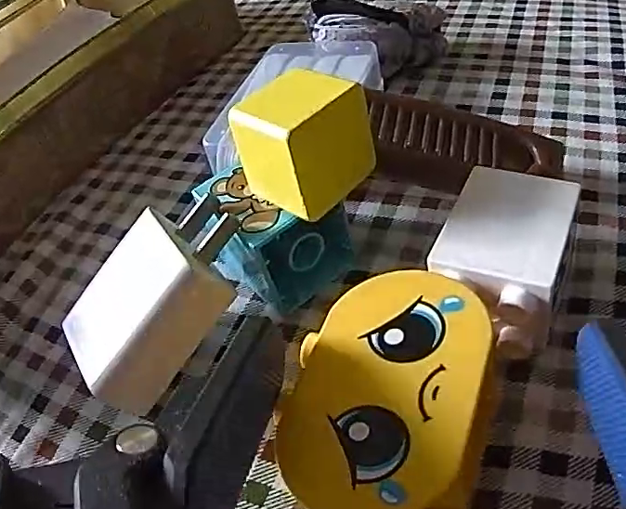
Judging from the image, how far is the spot at (495, 440) from the yellow crying-face toy at (393, 421)?
a) 0.8 centimetres
b) 3.7 centimetres
c) 7.9 centimetres
d) 1.7 centimetres
b) 3.7 centimetres
Does the spot at (495, 440) sit beyond the 20 centimetres mark from the camera?
a) No
b) Yes
a) No
By how much does the camera's distance to the spot at (349, 41) exceed its distance to the yellow crying-face toy at (393, 421)?
a) 13.2 centimetres
b) 22.2 centimetres
a) 13.2 centimetres
Could you estimate how much farther the spot at (90, 200) is from the camera than the spot at (239, 373)?
a) 14.3 centimetres
b) 48.8 centimetres
c) 7.8 centimetres
d) 26.4 centimetres
a) 14.3 centimetres
